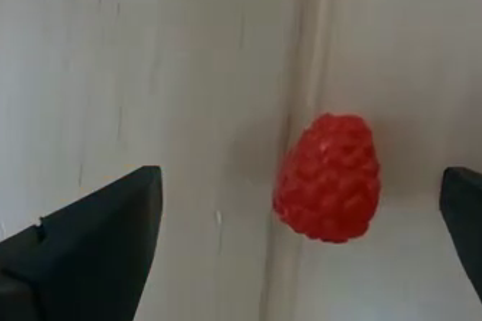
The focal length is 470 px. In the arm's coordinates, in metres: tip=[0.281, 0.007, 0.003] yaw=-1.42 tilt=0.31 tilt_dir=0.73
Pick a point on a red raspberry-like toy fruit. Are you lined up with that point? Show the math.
Red raspberry-like toy fruit: at (330, 176)
Spot straight below the gripper: (306, 186)
Error right in the image ≈ 0.006 m
Error up in the image ≈ 0.005 m
Image right, in the arm's axes = (cos(yaw), sin(yaw)) = (cos(-1.42), sin(-1.42)) = (0.150, -0.989)
Image up, in the arm's axes = (-sin(yaw), cos(yaw)) = (0.989, 0.150)
Move = error right × image right + error up × image up = 0.006 × (0.150, -0.989) + 0.005 × (0.989, 0.150) = (0.006, -0.005) m
Goal = tip + move = (0.281, 0.007) + (0.006, -0.005) = (0.287, 0.002) m
Distance to move = √(0.006² + (-0.005)²) = 0.008 m
Lined up (within 0.02 m)? 0.008 < 0.02, so yes
